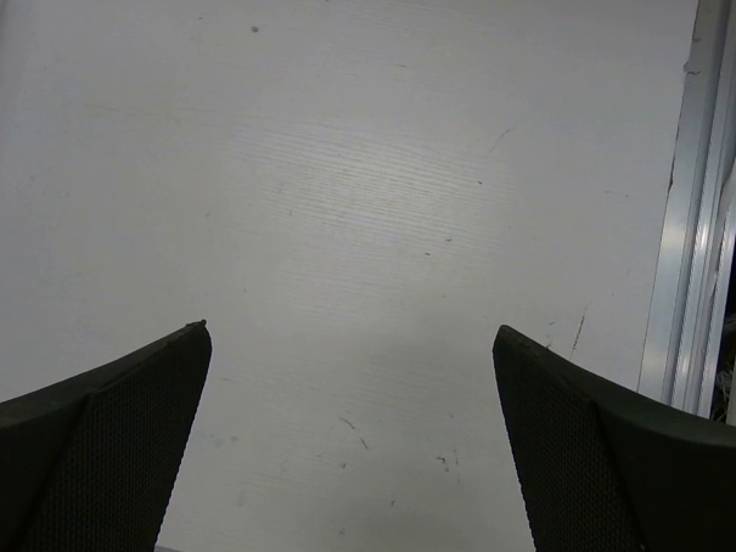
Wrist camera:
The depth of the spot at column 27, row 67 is 468 millimeters.
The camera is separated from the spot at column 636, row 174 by 404 millimeters.
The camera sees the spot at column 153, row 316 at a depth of 434 millimeters.
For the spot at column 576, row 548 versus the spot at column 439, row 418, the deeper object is the spot at column 439, row 418.
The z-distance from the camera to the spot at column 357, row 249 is 421 millimeters.
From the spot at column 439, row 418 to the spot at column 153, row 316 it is 272 millimeters.
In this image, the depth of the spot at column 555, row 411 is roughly 100 millimeters.
